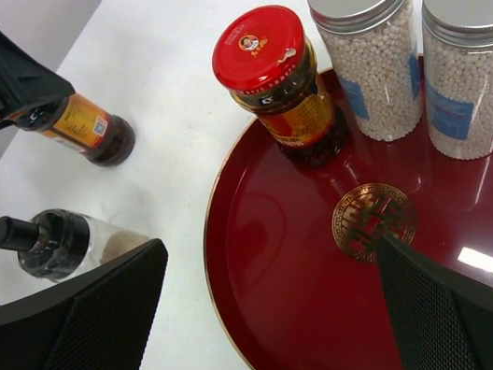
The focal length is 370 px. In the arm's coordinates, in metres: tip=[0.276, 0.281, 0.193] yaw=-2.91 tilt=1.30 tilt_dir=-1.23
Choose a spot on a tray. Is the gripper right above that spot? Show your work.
Tray: at (290, 344)
Spot straight below the gripper: (358, 298)
Offset right in the image ≈ -0.060 m
Offset up in the image ≈ -0.033 m
Image right, in the arm's axes = (cos(yaw), sin(yaw)) = (cos(-2.91), sin(-2.91)) = (-0.973, -0.230)
Image up, in the arm's axes = (-sin(yaw), cos(yaw)) = (0.230, -0.973)
Move = offset right × image right + offset up × image up = -0.060 × (-0.973, -0.230) + (-0.033) × (0.230, -0.973) = (0.051, 0.046) m
Target = tip + move = (0.276, 0.281) + (0.051, 0.046) = (0.327, 0.327) m
Length of the move = √(0.051² + 0.046²) = 0.069 m
Lined up (within 0.02 m)? 0.069 ≥ 0.02, so no
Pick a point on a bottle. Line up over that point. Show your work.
Bottle: at (57, 242)
Spot straight below the gripper: (358, 298)
Offset right in the image ≈ -0.218 m
Offset up in the image ≈ 0.044 m
Image right, in the arm's axes = (cos(yaw), sin(yaw)) = (cos(-2.91), sin(-2.91)) = (-0.973, -0.230)
Image up, in the arm's axes = (-sin(yaw), cos(yaw)) = (0.230, -0.973)
Move = offset right × image right + offset up × image up = -0.218 × (-0.973, -0.230) + 0.044 × (0.230, -0.973) = (0.222, 0.007) m
Target = tip + move = (0.276, 0.281) + (0.222, 0.007) = (0.498, 0.288) m
Length of the move = √(0.222² + 0.007²) = 0.222 m
Already lined up (within 0.02 m)? 0.222 ≥ 0.02, so no
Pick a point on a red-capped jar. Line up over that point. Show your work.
Red-capped jar: at (262, 64)
Spot straight below the gripper: (358, 298)
Offset right in the image ≈ -0.018 m
Offset up in the image ≈ 0.125 m
Image right, in the arm's axes = (cos(yaw), sin(yaw)) = (cos(-2.91), sin(-2.91)) = (-0.973, -0.230)
Image up, in the arm's axes = (-sin(yaw), cos(yaw)) = (0.230, -0.973)
Move = offset right × image right + offset up × image up = -0.018 × (-0.973, -0.230) + 0.125 × (0.230, -0.973) = (0.046, -0.117) m
Target = tip + move = (0.276, 0.281) + (0.046, -0.117) = (0.322, 0.164) m
Length of the move = √(0.046² + (-0.117)²) = 0.126 m
Already lined up (within 0.02 m)? 0.126 ≥ 0.02, so no
